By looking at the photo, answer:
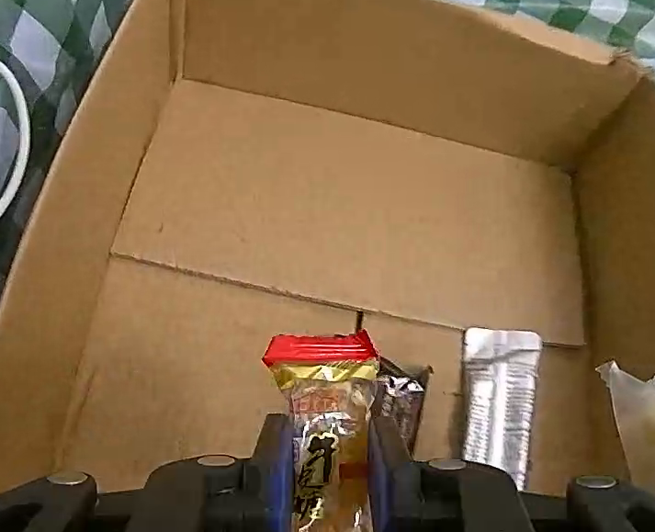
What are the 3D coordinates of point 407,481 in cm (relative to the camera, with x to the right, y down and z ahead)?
(1.3, 3.4, 10.4)

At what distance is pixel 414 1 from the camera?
34.8cm

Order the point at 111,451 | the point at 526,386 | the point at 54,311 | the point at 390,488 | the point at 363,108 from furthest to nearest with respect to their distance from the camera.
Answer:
the point at 363,108
the point at 526,386
the point at 111,451
the point at 54,311
the point at 390,488

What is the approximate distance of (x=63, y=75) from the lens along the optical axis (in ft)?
1.08

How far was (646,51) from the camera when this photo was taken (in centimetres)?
54.7

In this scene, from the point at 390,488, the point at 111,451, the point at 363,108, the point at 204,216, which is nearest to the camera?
the point at 390,488

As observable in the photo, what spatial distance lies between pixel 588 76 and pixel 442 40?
0.09 meters

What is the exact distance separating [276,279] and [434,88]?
0.15 m

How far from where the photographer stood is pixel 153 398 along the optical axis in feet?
1.04

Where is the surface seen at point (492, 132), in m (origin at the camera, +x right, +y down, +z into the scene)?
(0.105, -0.085, 0.420)

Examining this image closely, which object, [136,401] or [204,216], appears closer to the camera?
[136,401]

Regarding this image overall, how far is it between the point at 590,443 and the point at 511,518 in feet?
0.94

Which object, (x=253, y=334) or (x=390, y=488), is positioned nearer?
(x=390, y=488)

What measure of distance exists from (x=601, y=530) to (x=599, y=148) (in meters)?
0.36

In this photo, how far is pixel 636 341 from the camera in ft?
1.06

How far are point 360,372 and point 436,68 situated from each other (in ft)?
0.90

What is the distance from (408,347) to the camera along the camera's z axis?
1.165 ft

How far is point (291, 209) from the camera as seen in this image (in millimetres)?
384

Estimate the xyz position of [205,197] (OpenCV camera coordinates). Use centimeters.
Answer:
(-6.8, -3.8, 37.7)

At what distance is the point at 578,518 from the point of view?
0.286 feet

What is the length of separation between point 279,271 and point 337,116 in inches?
4.69

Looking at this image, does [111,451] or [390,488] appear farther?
[111,451]

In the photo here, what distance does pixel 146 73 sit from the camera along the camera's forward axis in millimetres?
350
